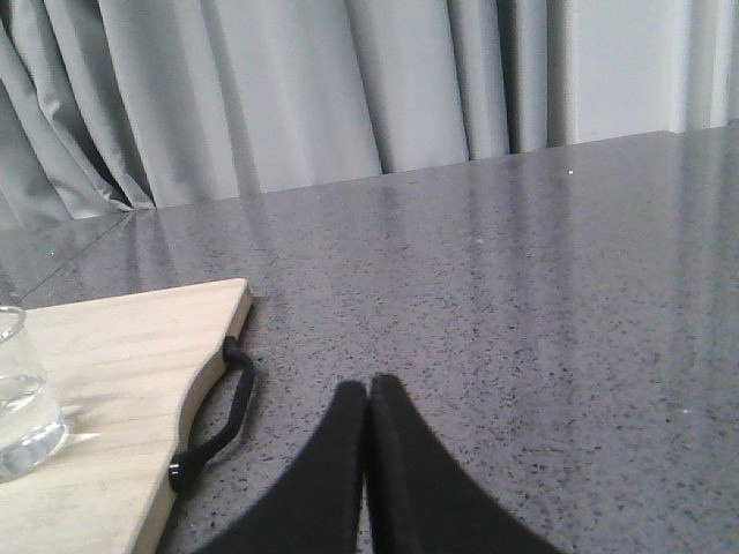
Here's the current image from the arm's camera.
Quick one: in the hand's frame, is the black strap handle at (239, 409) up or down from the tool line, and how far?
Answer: 89 mm down
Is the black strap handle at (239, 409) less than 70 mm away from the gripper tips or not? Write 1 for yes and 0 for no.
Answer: 0
